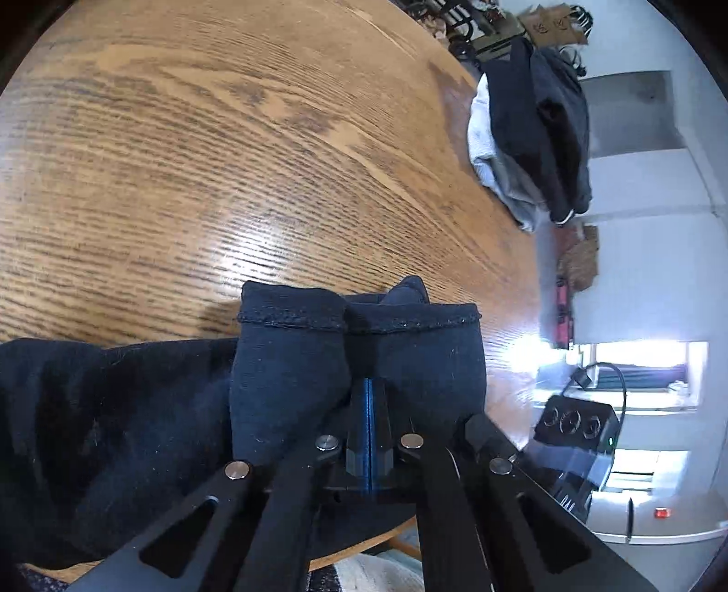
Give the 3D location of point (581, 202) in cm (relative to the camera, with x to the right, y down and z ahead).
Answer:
(31.9, -14.2, 30.9)

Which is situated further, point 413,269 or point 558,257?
point 558,257

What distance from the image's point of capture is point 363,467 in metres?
0.07

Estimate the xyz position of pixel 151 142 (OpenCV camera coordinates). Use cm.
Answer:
(-11.6, -8.7, 10.6)

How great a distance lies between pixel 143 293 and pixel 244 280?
5.6 centimetres

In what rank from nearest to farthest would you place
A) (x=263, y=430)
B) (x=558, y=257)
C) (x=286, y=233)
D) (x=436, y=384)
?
(x=263, y=430) < (x=436, y=384) < (x=286, y=233) < (x=558, y=257)

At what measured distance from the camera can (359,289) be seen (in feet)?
0.63

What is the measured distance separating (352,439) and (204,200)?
0.14m

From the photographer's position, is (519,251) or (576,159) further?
(519,251)

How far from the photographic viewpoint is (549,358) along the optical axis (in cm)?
218.6

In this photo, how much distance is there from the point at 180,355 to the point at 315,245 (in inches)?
4.08

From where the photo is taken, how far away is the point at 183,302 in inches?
4.79

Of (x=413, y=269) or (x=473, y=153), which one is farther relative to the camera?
(x=473, y=153)

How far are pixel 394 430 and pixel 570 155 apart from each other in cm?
34.1

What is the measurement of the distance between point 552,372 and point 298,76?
3051 millimetres

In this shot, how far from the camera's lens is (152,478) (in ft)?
0.25

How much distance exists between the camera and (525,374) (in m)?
0.41

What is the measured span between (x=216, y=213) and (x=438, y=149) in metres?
0.25

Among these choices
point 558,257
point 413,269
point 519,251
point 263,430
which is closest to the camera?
point 263,430

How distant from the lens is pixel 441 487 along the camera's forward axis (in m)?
0.06

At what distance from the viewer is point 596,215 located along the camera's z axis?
2.41 m

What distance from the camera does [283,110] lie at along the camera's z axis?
16.1 cm

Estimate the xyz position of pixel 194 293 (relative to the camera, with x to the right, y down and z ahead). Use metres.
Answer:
(-0.086, -0.002, 0.126)
